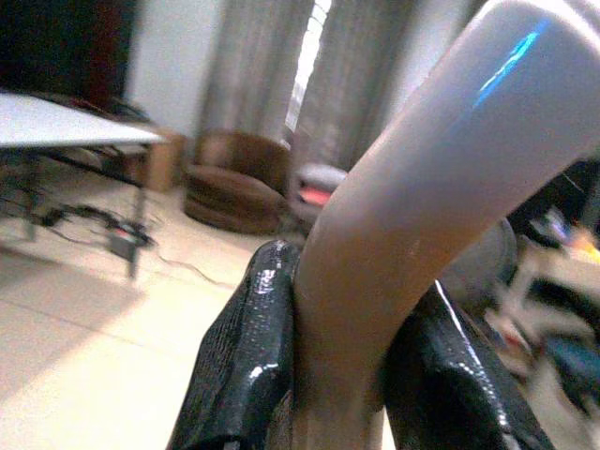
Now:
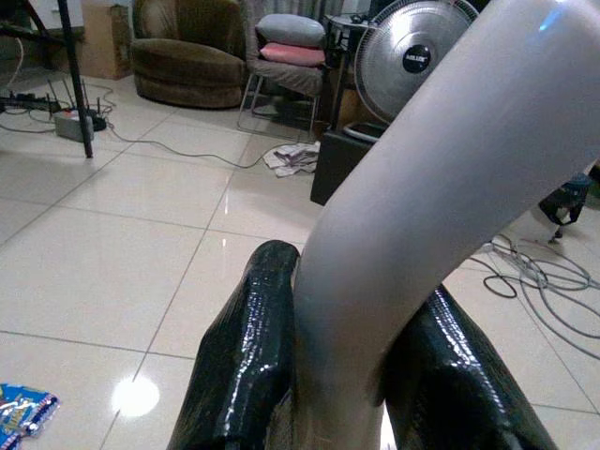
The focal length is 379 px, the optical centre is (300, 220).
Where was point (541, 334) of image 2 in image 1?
out of view
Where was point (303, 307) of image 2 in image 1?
on the gripper
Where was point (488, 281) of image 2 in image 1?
out of view
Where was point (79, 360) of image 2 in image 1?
out of view
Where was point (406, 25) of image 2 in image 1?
hidden
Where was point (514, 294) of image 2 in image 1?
out of view
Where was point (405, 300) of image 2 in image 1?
on the gripper
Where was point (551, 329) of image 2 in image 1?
out of view
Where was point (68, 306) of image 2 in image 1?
out of view
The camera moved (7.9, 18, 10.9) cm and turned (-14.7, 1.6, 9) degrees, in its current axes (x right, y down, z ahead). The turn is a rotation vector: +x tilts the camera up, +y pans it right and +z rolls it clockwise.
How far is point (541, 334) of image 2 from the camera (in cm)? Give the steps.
Same point in image 1: out of view, so can't triangulate
Depth by eye ~ 102.2 cm
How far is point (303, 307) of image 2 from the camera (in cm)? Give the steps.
Same point in image 1: it moves with the camera, so can't triangulate
Depth by eye ~ 6.6 cm
